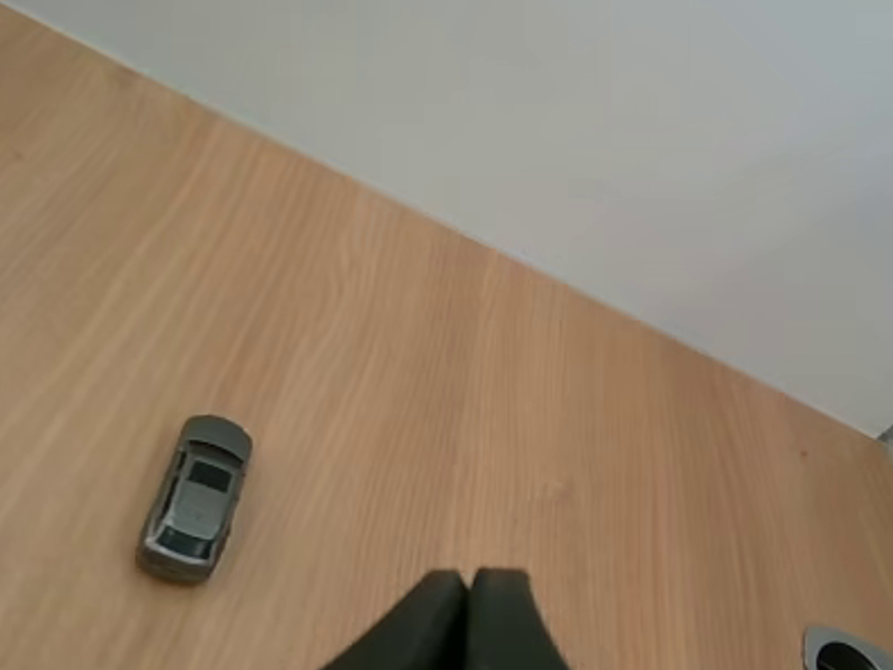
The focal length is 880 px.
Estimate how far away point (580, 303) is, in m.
0.546
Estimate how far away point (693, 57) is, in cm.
45.3
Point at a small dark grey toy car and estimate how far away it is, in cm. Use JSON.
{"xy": [190, 524], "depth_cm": 28.9}
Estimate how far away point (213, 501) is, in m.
0.297
